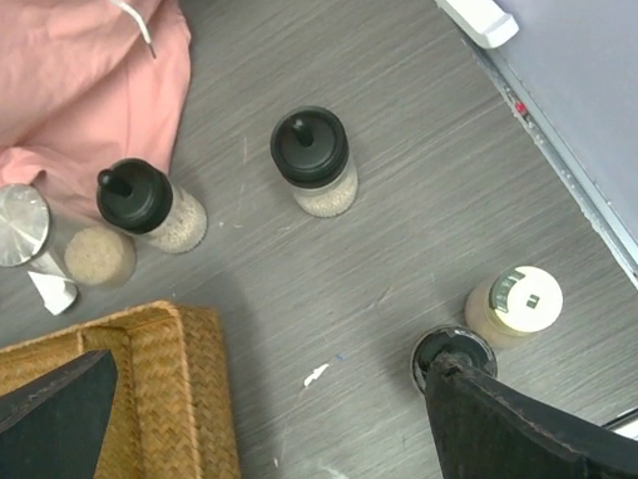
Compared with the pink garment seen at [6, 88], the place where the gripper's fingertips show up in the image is lower.
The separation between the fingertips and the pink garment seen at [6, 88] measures 0.440 metres.
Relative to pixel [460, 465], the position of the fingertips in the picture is higher.
